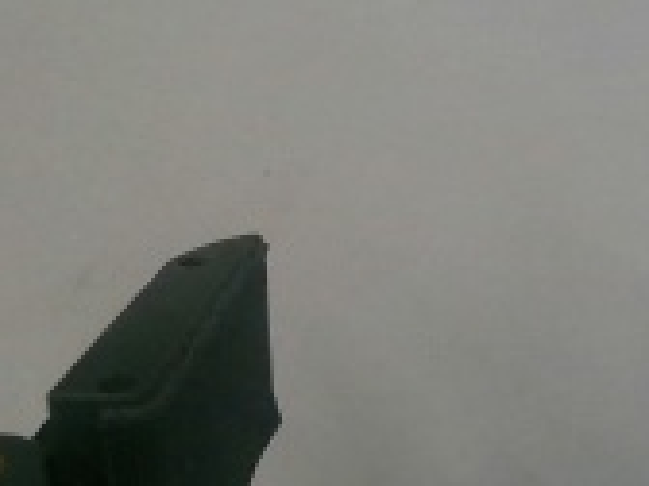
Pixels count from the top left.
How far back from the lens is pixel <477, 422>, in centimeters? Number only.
13.9
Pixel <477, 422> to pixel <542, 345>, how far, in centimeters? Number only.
1.9
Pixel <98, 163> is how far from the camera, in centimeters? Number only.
19.3
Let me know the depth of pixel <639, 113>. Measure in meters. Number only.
0.179
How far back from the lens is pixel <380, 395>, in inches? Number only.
5.7
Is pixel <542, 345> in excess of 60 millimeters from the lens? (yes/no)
Yes.
